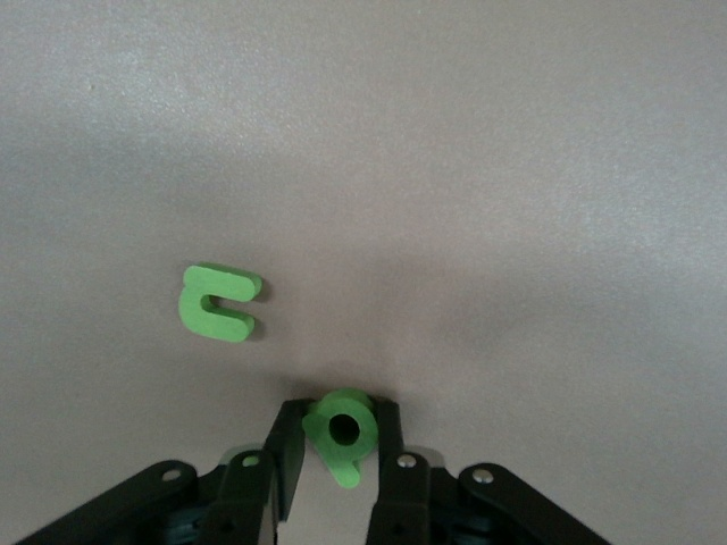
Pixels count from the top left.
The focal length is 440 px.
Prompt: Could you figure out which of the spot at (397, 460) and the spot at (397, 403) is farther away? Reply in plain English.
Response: That would be the spot at (397, 403).

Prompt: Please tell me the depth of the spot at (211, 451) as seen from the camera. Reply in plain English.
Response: About 163 millimeters from the camera.

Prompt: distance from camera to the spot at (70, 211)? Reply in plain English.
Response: Looks like 148 millimeters.

